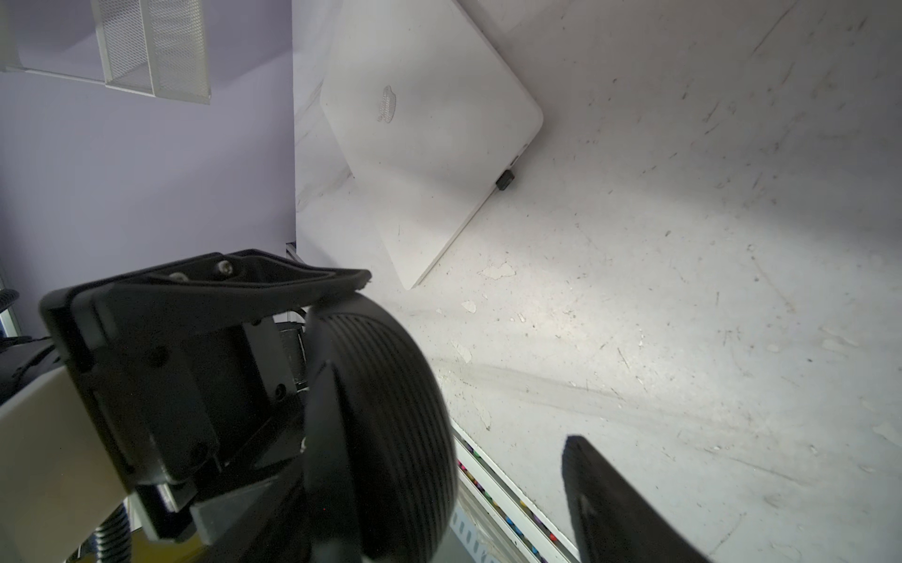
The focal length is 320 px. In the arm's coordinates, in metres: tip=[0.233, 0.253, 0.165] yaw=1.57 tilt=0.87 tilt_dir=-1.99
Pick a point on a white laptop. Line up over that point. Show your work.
White laptop: pixel (433, 116)
Where the gripper would land: (628, 335)
Error right in the image ≈ -0.165 m
Error up in the image ≈ 0.153 m
Image right, in the arm's axes = (cos(yaw), sin(yaw)) = (cos(1.57), sin(1.57)) = (0.001, 1.000)
Image up, in the arm's axes = (-sin(yaw), cos(yaw)) = (-1.000, 0.001)
Move = error right × image right + error up × image up = -0.165 × (0.001, 1.000) + 0.153 × (-1.000, 0.001) = (-0.153, -0.165) m
Target = tip + move = (0.233, 0.253) + (-0.153, -0.165) = (0.080, 0.088) m
Length of the move = √((-0.153)² + (-0.165)²) = 0.225 m
Lined up to begin with (within 0.02 m)? 0.225 ≥ 0.02, so no
